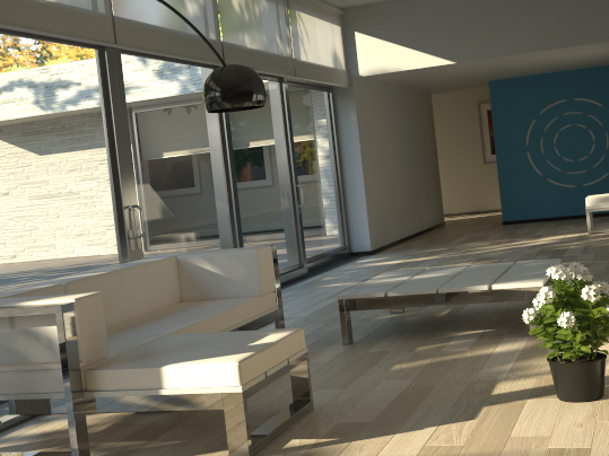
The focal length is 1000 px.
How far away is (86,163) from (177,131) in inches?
56.2

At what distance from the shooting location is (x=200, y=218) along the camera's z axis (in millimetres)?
8104

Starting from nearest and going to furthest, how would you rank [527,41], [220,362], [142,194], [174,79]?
[220,362]
[142,194]
[174,79]
[527,41]

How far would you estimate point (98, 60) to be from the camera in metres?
6.78

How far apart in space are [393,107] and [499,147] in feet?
6.68

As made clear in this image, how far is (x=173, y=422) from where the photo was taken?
14.9 ft

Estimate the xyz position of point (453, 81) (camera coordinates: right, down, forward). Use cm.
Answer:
(217, -213, 1458)

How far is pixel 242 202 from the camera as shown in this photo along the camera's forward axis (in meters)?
9.20

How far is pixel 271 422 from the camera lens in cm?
418

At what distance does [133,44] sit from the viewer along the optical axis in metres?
7.14

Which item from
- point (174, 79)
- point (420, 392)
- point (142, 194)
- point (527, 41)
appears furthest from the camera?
point (527, 41)

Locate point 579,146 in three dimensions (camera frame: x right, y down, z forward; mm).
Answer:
(4048, -1210, 14800)

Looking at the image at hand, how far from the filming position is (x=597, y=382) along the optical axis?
4113mm

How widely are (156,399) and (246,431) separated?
39 centimetres

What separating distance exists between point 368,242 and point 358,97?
5.92 ft

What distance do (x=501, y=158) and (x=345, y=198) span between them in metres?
3.76

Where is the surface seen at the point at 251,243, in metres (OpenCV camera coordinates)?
(-0.49, 0.14, 9.32)

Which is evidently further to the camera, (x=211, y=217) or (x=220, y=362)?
(x=211, y=217)

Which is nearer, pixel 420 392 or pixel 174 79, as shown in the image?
pixel 420 392

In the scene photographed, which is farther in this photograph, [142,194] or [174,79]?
[174,79]

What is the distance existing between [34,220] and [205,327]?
1463 millimetres

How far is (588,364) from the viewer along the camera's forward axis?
13.4 ft

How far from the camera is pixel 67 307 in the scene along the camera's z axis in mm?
3952
